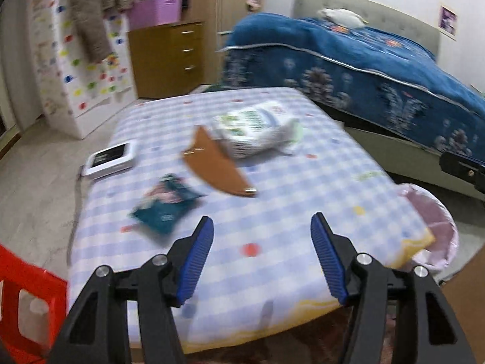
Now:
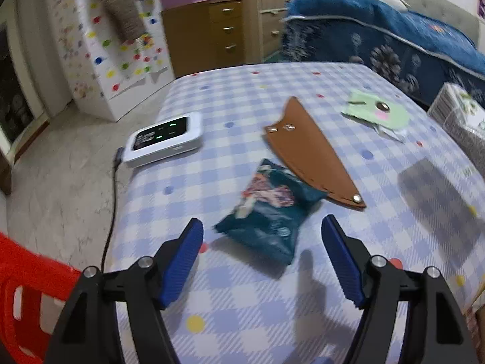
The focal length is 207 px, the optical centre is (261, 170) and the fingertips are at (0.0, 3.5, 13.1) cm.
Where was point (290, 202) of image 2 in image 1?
[178, 200]
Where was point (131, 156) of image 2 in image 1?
[89, 172]
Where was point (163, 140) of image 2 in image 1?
[110, 161]
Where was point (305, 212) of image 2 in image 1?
[187, 207]
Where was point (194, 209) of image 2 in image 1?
[125, 206]
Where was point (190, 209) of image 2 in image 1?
[123, 206]
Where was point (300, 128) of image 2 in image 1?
[208, 149]
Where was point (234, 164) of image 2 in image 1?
[155, 177]
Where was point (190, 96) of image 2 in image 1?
[133, 125]
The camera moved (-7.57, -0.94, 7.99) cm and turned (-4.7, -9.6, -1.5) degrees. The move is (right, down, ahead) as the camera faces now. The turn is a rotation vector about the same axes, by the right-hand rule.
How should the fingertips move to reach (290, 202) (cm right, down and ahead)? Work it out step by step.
Match in image 1: (178, 200)
Lens distortion: too large to triangulate
Depth ≈ 14.1 cm
Right of the camera = (x - centre x) * depth / focal length = (290 - 261) * 14.1 / 207 = 2.0 cm
Down from the camera = (y - centre y) * depth / focal length = (202 - 170) * 14.1 / 207 = 2.2 cm
Offset = (right, down, depth) - fingertips = (2.0, 2.2, 14.1) - (0.0, 3.5, 13.1) = (2.0, -1.3, 1.0) cm
Between the fingers? maybe
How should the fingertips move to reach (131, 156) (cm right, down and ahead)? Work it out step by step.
Match in image 1: (89, 172)
Lens distortion: too large to triangulate
Depth ≈ 18.5 cm
Right of the camera ≈ -13.6 cm
Down from the camera ≈ -1.4 cm
Offset = (right, down, depth) - fingertips = (-13.6, -1.4, 18.5) - (0.0, 3.5, 13.1) = (-13.6, -4.9, 5.4) cm
Between the fingers? no
